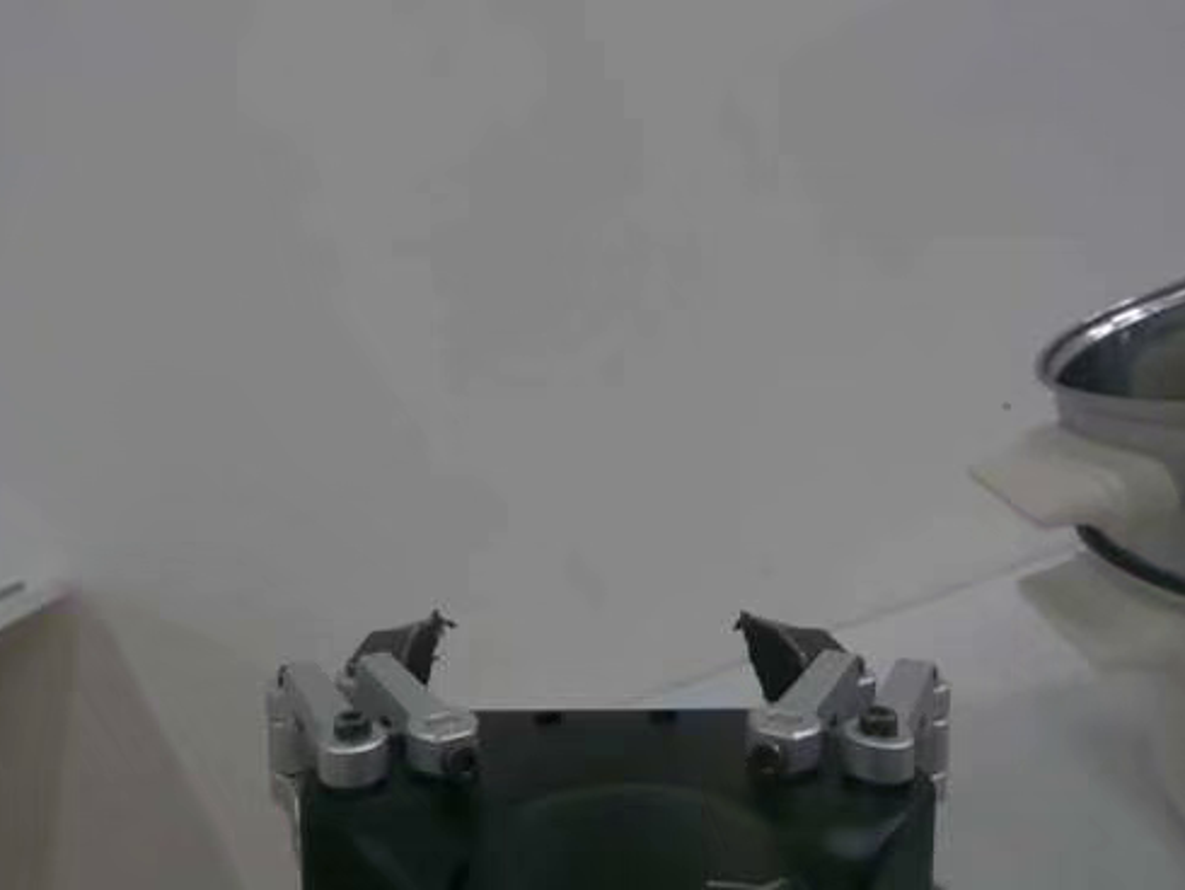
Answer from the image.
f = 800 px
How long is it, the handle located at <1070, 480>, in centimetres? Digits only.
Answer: 7.2
